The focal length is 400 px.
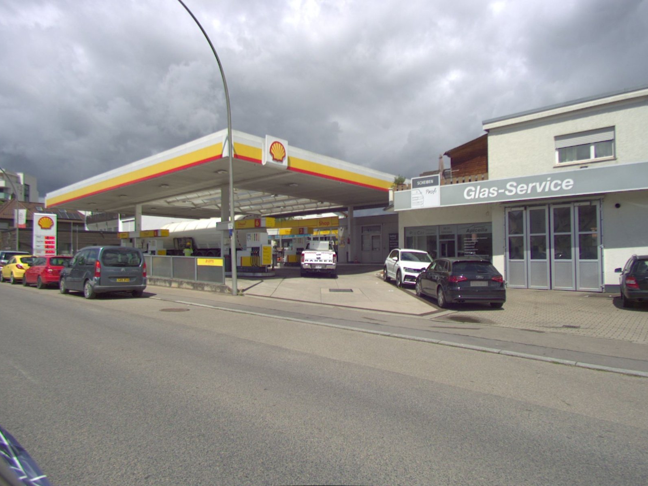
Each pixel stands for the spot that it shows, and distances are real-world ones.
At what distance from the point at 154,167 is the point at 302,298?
1057cm

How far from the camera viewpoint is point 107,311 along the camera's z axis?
1079 centimetres

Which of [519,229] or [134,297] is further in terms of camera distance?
[519,229]

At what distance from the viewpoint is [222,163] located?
1728 centimetres

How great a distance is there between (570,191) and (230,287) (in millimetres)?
13214

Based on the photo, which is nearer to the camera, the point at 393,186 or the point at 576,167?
the point at 576,167

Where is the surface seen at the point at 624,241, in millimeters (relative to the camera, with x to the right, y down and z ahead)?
(11135, -53, 14938)

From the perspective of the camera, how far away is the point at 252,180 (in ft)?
68.5

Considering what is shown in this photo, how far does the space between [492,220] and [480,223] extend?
0.57m

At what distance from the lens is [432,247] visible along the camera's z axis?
959 inches

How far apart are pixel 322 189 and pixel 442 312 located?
1440 centimetres

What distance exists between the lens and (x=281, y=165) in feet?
56.6

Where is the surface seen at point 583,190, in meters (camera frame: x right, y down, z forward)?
(9.64, -1.90, 14.94)

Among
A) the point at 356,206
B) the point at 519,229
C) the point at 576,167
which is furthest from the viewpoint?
the point at 356,206

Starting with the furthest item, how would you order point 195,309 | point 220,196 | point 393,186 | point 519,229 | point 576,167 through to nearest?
point 220,196, point 393,186, point 519,229, point 576,167, point 195,309

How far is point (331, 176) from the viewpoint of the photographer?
20.1 m

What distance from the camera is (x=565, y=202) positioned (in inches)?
639

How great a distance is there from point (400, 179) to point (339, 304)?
11452 millimetres

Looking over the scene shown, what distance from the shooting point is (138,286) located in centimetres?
1418

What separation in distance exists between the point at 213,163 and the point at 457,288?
35.1 ft

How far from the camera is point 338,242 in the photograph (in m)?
33.0

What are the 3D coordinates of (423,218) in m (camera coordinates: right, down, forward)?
(5.26, -1.24, 21.39)
